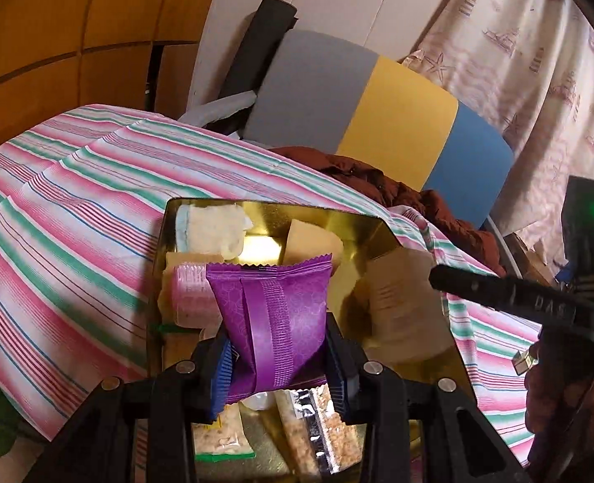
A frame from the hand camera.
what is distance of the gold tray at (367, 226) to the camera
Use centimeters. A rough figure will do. 34
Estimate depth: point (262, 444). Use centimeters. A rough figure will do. 15
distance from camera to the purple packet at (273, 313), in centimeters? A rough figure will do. 9
